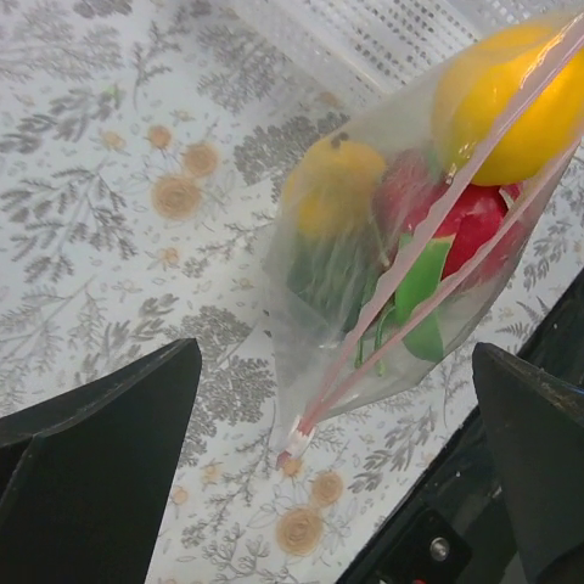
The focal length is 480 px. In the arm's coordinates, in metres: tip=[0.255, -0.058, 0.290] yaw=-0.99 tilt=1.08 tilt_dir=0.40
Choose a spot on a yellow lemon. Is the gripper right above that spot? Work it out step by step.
Yellow lemon: pixel (478, 84)
Spot straight below the gripper: (234, 371)
Gap right in the picture ≈ 0.072 m
Gap up in the picture ≈ 0.120 m
Picture right, in the arm's axes = (cos(yaw), sin(yaw)) = (cos(-0.99), sin(-0.99)) = (0.549, -0.836)
Picture up, in the arm's axes = (-sin(yaw), cos(yaw)) = (0.836, 0.549)
Move = gap right * picture right + gap up * picture up = 0.072 * (0.549, -0.836) + 0.120 * (0.836, 0.549) = (0.140, 0.006) m
Target = tip + move = (0.255, -0.058) + (0.140, 0.006) = (0.395, -0.052) m
Length of the move = sqrt(0.140^2 + 0.006^2) = 0.140 m
Lined up (within 0.02 m)? 0.140 >= 0.02, so no
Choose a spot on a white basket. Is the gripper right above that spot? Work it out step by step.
White basket: pixel (363, 48)
Spot straight below the gripper: (234, 371)
Gap right in the picture ≈ 0.113 m
Gap up in the picture ≈ 0.328 m
Picture right, in the arm's axes = (cos(yaw), sin(yaw)) = (cos(-0.99), sin(-0.99)) = (0.549, -0.836)
Picture up, in the arm's axes = (-sin(yaw), cos(yaw)) = (0.836, 0.549)
Move = gap right * picture right + gap up * picture up = 0.113 * (0.549, -0.836) + 0.328 * (0.836, 0.549) = (0.336, 0.086) m
Target = tip + move = (0.255, -0.058) + (0.336, 0.086) = (0.591, 0.028) m
Length of the move = sqrt(0.336^2 + 0.086^2) = 0.347 m
Lined up (within 0.02 m)? 0.347 >= 0.02, so no
